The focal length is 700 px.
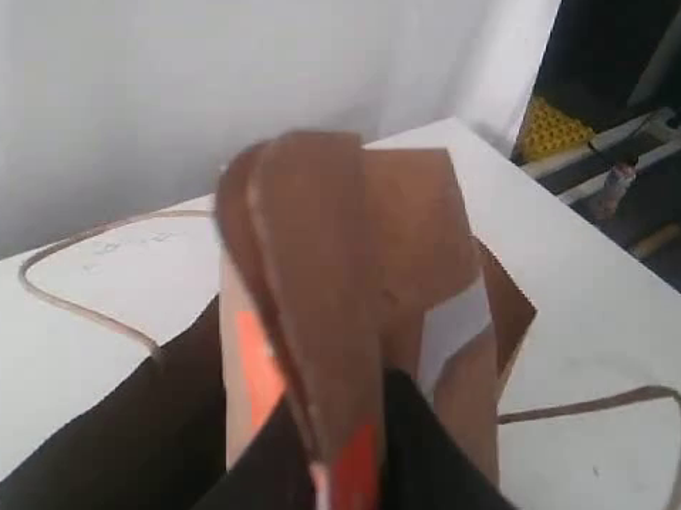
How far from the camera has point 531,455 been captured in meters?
0.572

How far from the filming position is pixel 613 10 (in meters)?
2.172

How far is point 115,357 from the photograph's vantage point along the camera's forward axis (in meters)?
0.587

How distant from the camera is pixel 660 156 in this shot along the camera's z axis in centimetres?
215.1

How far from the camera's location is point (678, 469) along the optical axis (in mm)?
586

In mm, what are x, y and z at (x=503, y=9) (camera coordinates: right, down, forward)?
(207, -311, 881)

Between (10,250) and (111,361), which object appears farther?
(10,250)

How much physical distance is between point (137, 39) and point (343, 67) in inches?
10.06

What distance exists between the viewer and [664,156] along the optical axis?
217.8 cm

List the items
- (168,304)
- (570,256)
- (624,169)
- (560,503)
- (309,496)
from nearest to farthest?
(309,496)
(560,503)
(168,304)
(570,256)
(624,169)

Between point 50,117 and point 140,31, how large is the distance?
0.366ft

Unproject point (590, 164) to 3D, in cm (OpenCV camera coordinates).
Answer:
(76.3, -27.8, 213.6)

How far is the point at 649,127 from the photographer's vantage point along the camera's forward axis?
2283 millimetres

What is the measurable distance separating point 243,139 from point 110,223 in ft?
0.563

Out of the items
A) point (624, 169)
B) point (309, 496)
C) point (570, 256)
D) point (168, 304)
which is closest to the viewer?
point (309, 496)

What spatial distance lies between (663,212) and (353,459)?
7.231 feet

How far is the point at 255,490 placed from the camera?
3.14 inches

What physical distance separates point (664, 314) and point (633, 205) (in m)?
1.460

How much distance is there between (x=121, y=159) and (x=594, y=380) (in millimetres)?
503

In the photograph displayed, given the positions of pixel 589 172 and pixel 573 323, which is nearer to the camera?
pixel 573 323

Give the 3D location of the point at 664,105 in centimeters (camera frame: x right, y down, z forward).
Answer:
(108.8, -50.2, 235.5)

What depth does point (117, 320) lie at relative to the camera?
61.4 centimetres

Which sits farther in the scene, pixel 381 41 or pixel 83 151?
pixel 381 41
